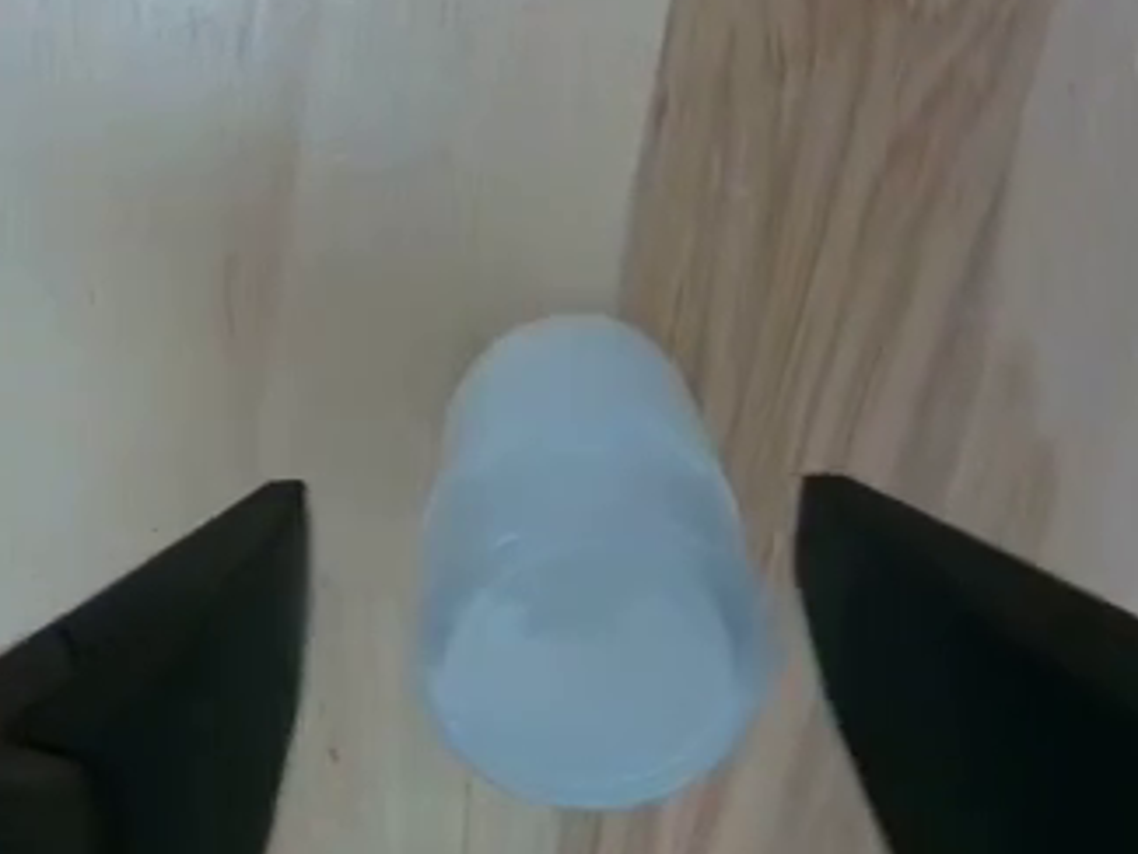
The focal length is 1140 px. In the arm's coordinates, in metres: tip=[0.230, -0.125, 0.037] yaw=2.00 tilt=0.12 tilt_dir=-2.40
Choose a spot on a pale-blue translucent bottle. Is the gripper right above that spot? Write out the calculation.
Pale-blue translucent bottle: pixel (586, 582)
Where the gripper would land: (554, 531)
Gap right in the image: about 0.002 m
Gap up in the image: about 0.002 m
Image right, in the arm's axes = (cos(yaw), sin(yaw)) = (cos(2.00), sin(2.00)) = (-0.416, 0.909)
Image up, in the arm's axes = (-sin(yaw), cos(yaw)) = (-0.909, -0.416)
Move = gap right * image right + gap up * image up = 0.002 * (-0.416, 0.909) + 0.002 * (-0.909, -0.416) = (-0.003, 0.001) m
New position = tip + move = (0.230, -0.125) + (-0.003, 0.001) = (0.227, -0.124) m
Distance to move = sqrt((-0.003)^2 + 0.001^2) = 0.003 m
Lined up (within 0.02 m)? 0.003 < 0.02, so yes
